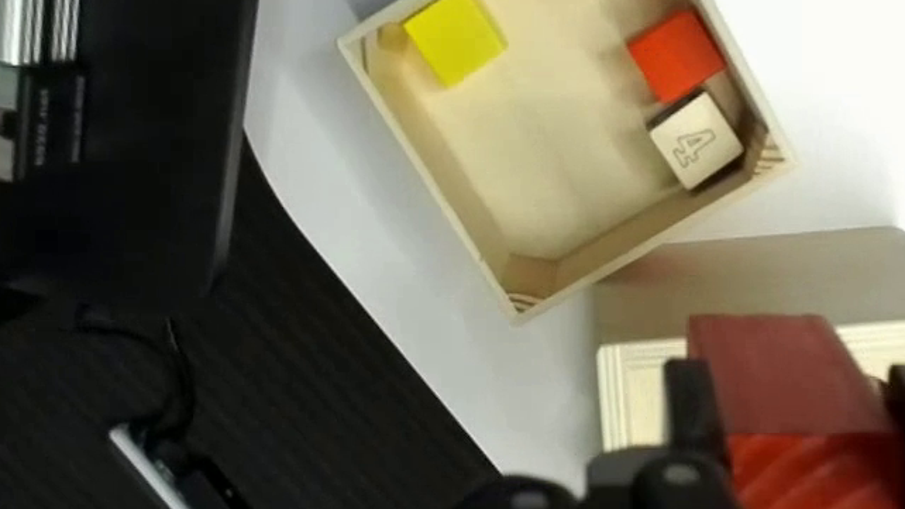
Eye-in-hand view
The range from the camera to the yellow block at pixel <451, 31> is 42.1 centimeters.
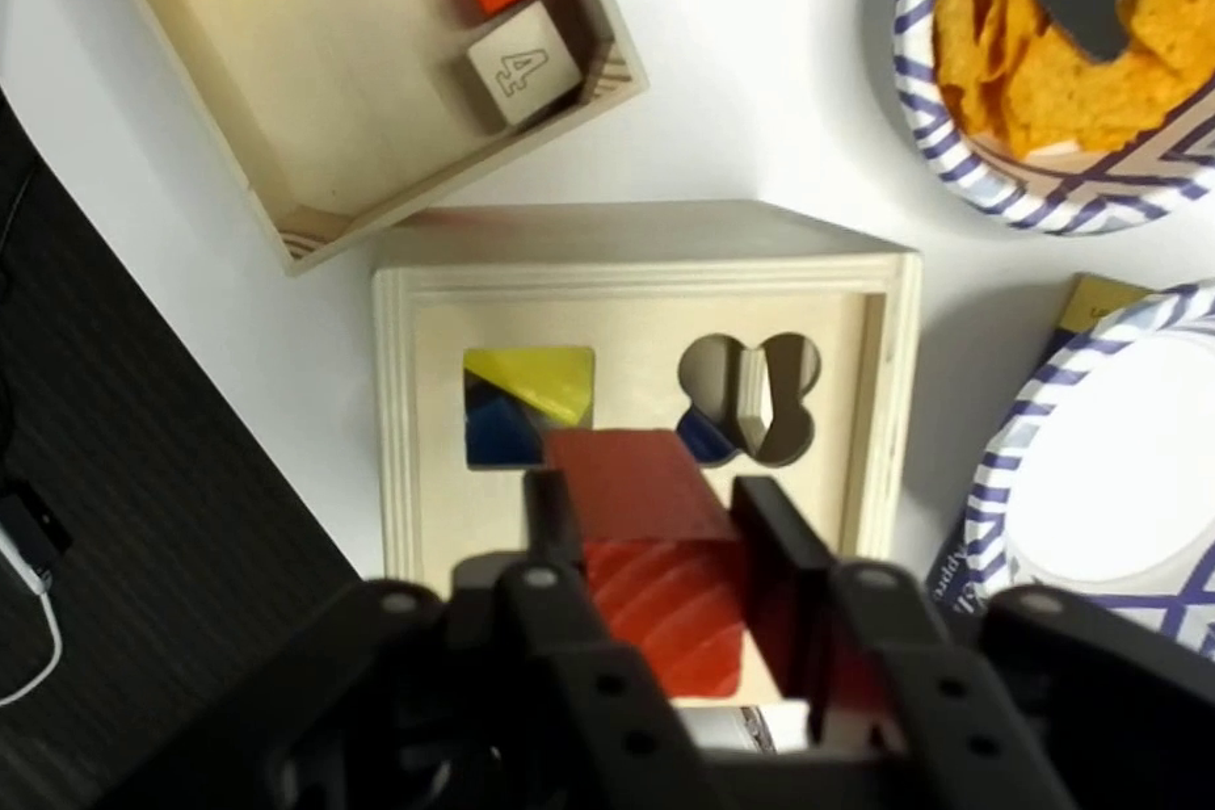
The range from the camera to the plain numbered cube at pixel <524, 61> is 32.7 centimeters.
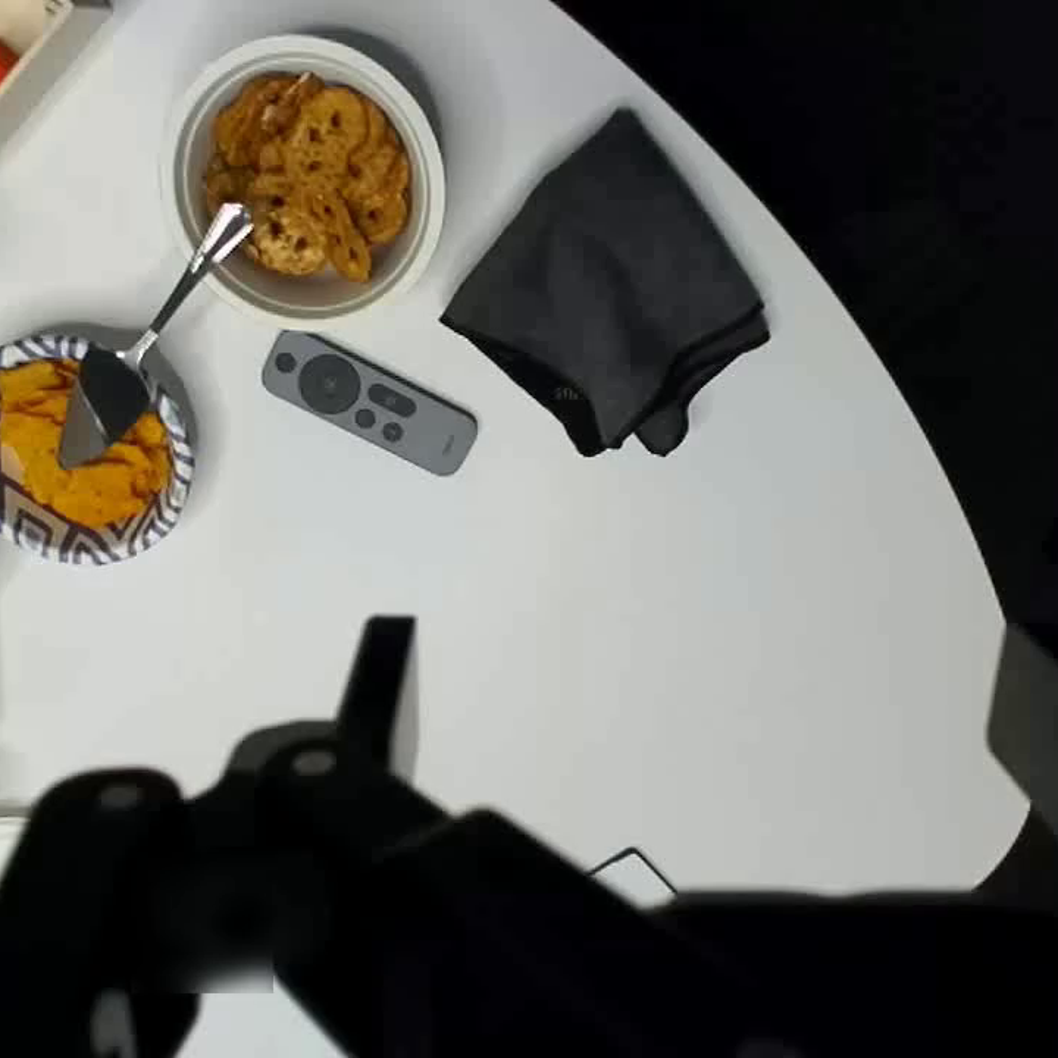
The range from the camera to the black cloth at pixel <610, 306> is 65.0 centimeters.
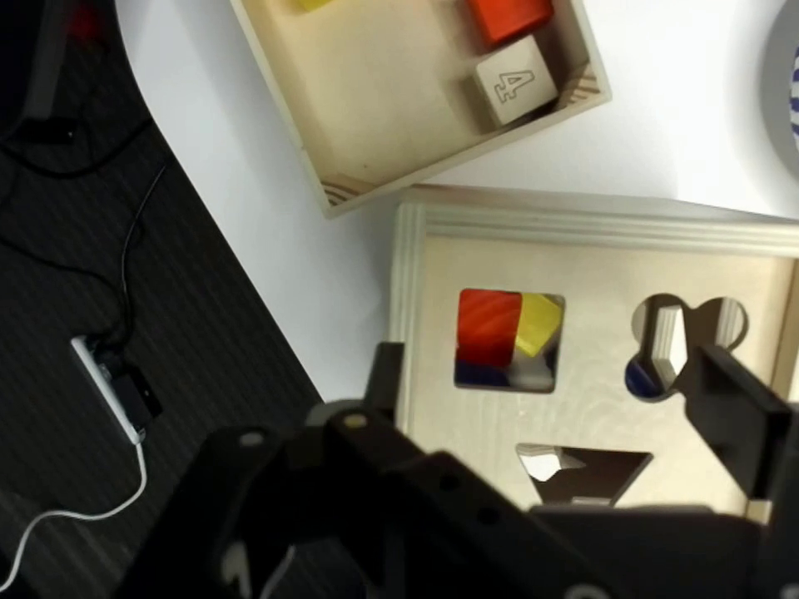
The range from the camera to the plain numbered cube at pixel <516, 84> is 28.0 centimeters.
